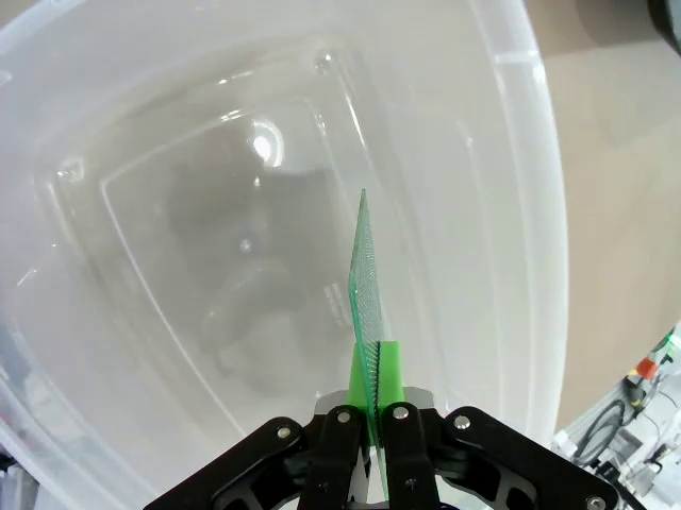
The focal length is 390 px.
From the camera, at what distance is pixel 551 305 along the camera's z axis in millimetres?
138

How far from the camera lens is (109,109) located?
0.493ft

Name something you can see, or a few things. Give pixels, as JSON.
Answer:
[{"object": "thin green PCB", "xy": [366, 286]}, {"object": "clear plastic box", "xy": [500, 213]}]

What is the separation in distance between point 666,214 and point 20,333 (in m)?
0.591

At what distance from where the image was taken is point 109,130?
0.154 metres

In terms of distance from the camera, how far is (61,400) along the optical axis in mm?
188

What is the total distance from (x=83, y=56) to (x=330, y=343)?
213 mm

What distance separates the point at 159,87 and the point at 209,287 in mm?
106

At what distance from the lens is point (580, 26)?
212 millimetres

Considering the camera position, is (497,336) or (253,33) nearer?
(253,33)

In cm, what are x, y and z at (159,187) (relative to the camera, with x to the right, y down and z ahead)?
(-8.9, -3.6, 17.2)

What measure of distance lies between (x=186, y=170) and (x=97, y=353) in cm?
11.8

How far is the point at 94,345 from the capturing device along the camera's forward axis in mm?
185

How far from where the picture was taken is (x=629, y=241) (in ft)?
1.026

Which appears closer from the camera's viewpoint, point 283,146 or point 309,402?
point 283,146

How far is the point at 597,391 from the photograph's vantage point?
0.403 meters

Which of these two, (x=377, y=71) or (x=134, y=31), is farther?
(x=377, y=71)

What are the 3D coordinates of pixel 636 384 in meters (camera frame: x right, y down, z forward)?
(0.686, 0.286, 0.675)
